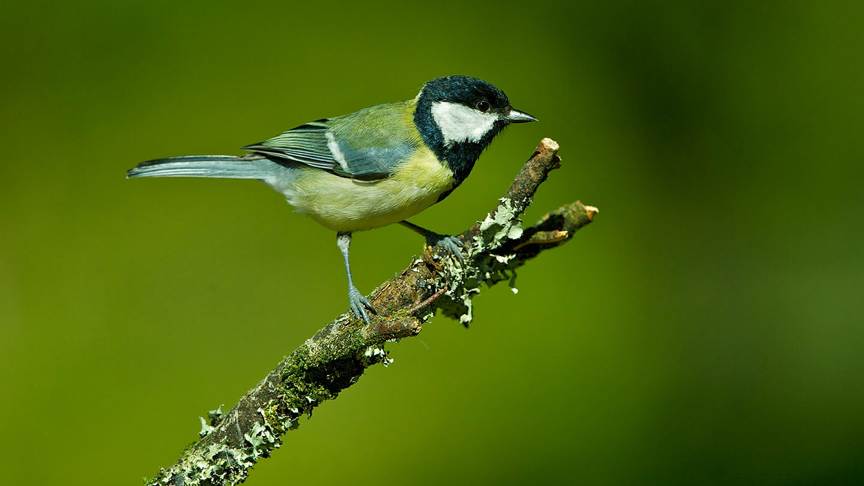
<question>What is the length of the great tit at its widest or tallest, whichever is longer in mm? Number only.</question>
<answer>135</answer>
